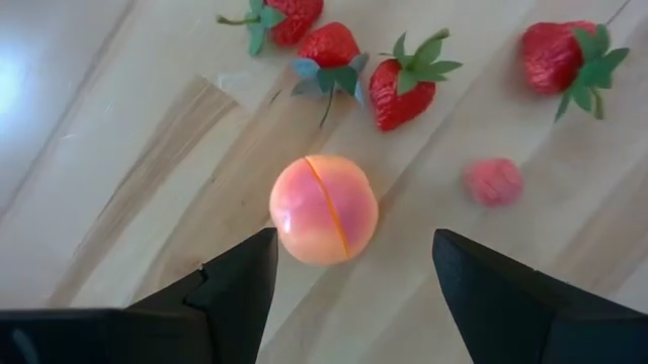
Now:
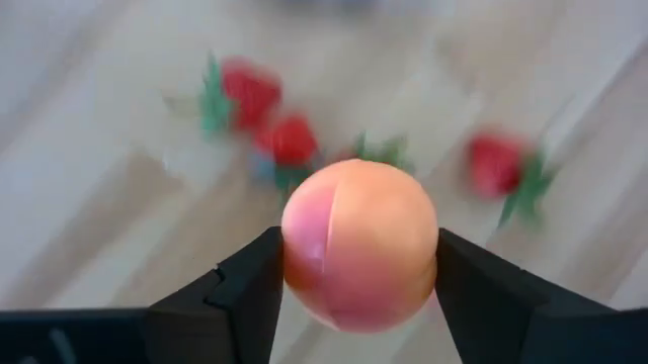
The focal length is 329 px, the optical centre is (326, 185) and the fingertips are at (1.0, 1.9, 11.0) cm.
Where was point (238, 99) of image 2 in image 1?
[282, 11]
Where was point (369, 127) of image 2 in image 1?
[412, 27]
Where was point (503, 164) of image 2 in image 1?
[558, 57]
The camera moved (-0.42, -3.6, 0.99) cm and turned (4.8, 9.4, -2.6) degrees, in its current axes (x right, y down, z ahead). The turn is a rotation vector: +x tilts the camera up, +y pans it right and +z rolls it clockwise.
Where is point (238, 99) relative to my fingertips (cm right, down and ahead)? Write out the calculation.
In image 1: (282, 11)
Lens distortion: small
With the camera's turn undone = (282, 11) rotated by (-4.8, -9.4, 2.6) degrees = (236, 37)
Shift in y = 37 - 99 = -62 px
Pixels from centre = 37 - 185 = -148 px
Depth = (focal length * move down - pixels from centre * move ahead) / shift = (329 * (-3.6) - (-148) * 0.99) / (-62) = (-1184.4 - (-146.52)) / (-62) = -1037.88 / (-62) = 16.7 cm
Right of the camera = (x - centre x) * depth / focal length = (238 - 326) * 16.7 / 329 = -4.5 cm
Down from the camera = (y - centre y) * depth / focal length = (99 - 185) * 16.7 / 329 = -4.4 cm
Offset = (right, down, depth) - fingertips = (-4.5, -4.4, 16.7) - (1.0, 1.9, 11.0) = (-5.5, -6.3, 5.7) cm
Between the fingers? no
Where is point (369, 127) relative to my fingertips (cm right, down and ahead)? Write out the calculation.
In image 1: (412, 27)
Lens distortion: small
With the camera's turn undone = (412, 27) rotated by (-4.8, -9.4, 2.6) degrees = (360, 66)
Shift in y = 66 - 127 = -61 px
Pixels from centre = 66 - 185 = -119 px
Depth = (focal length * move down - pixels from centre * move ahead) / shift = (329 * (-3.6) - (-119) * 0.99) / (-61) = (-1184.4 - (-117.81)) / (-61) = -1066.59 / (-61) = 17.5 cm
Right of the camera = (x - centre x) * depth / focal length = (369 - 326) * 17.5 / 329 = 2.3 cm
Down from the camera = (y - centre y) * depth / focal length = (127 - 185) * 17.5 / 329 = -3.1 cm
Offset = (right, down, depth) - fingertips = (2.3, -3.1, 17.5) - (1.0, 1.9, 11.0) = (1.3, -5.0, 6.5) cm
Between the fingers? no
